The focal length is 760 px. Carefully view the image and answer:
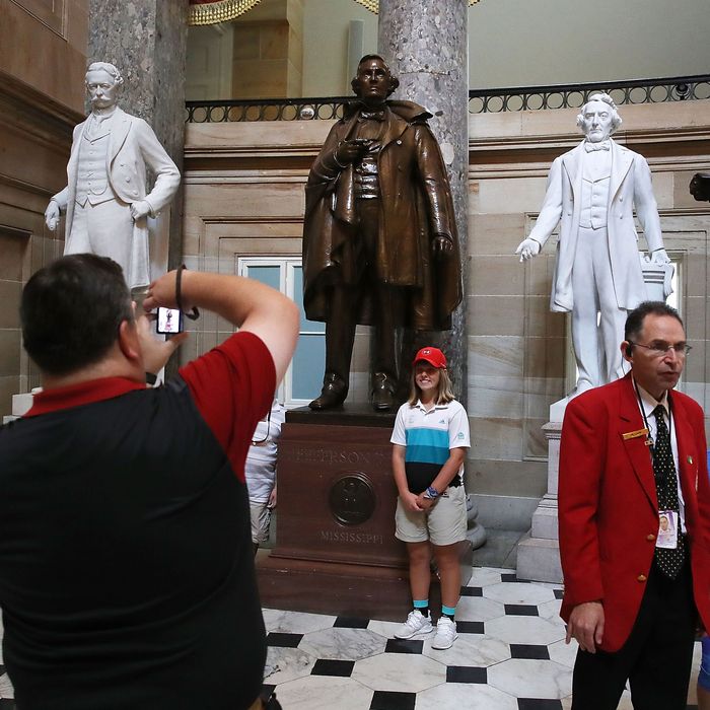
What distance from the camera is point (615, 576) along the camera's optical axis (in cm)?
213

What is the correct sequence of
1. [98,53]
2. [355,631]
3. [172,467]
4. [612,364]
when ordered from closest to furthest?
[172,467] → [355,631] → [612,364] → [98,53]

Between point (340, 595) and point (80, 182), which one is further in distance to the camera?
point (80, 182)

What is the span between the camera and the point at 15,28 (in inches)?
269

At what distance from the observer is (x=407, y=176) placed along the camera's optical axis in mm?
4453

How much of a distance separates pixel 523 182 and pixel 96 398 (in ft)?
21.5

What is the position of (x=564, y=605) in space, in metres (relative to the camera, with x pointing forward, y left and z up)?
(2.24, -0.61, -0.73)

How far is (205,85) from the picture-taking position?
10.6 meters

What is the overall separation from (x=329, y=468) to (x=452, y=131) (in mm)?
3049

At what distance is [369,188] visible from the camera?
14.4ft

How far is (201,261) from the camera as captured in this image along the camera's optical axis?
7.87 metres

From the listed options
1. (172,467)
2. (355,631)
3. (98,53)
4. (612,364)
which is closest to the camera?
(172,467)

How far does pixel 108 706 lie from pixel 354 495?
3.22 meters

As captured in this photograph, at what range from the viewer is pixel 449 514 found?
3.86 metres

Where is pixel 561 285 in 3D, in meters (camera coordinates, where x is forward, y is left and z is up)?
(5.53, -1.50, 0.50)

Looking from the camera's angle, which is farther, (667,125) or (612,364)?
(667,125)

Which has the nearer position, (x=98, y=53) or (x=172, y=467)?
(x=172, y=467)

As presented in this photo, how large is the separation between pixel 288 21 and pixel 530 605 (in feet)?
27.9

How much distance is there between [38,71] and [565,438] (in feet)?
21.8

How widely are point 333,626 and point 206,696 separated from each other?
9.75ft

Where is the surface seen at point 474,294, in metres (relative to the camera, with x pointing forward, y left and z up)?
(7.19, -1.12, 0.57)

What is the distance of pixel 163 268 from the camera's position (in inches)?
235

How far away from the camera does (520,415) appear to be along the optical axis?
7035mm
